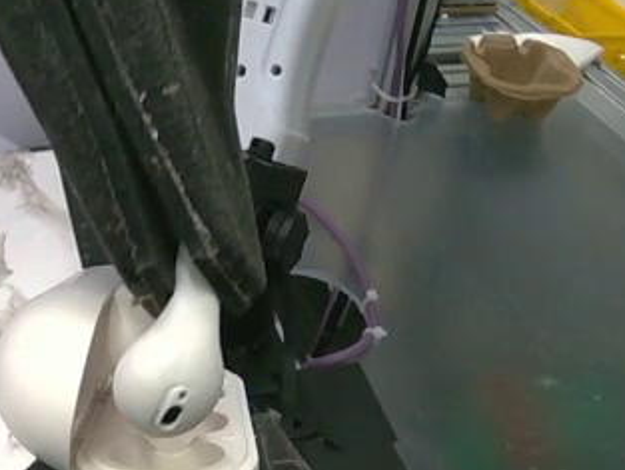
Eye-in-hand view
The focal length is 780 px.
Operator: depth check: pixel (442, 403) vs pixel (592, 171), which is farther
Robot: pixel (592, 171)
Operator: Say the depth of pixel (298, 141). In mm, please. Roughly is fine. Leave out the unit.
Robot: 413
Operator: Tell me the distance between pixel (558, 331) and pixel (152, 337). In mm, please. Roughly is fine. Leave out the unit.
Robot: 526
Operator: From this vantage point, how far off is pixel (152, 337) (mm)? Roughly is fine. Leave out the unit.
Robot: 90
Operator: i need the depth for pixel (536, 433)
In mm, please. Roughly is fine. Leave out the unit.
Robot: 494
